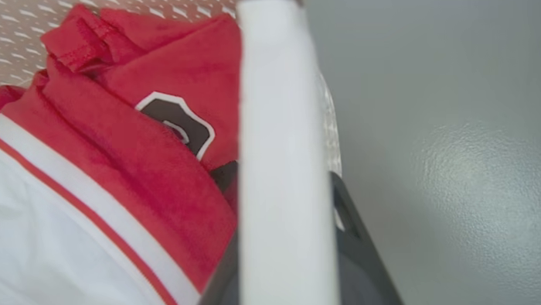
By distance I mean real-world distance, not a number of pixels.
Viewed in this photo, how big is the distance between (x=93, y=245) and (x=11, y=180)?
4.8 cm

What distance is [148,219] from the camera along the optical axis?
5.43 inches

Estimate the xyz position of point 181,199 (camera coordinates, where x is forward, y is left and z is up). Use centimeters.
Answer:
(14.6, 3.4, -1.8)

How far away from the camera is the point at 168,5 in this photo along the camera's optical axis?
6.02 inches

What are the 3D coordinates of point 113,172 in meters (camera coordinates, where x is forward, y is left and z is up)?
(0.141, 0.057, -0.007)

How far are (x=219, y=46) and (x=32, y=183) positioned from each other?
0.088 m

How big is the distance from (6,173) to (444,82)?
0.671ft

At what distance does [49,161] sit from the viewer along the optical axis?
0.475 ft

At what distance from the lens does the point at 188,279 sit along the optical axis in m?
0.138

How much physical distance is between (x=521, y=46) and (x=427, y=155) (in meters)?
0.071

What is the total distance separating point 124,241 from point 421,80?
15.9 centimetres

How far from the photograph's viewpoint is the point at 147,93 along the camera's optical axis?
0.498ft

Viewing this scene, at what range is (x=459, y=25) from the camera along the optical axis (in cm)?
18.8

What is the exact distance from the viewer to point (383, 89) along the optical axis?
0.667 ft

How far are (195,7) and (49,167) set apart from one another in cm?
8.4

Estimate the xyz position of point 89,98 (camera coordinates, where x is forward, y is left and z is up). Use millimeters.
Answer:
(151, 71, 21)

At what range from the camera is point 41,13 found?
16.9 centimetres

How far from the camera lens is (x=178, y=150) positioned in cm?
14.9
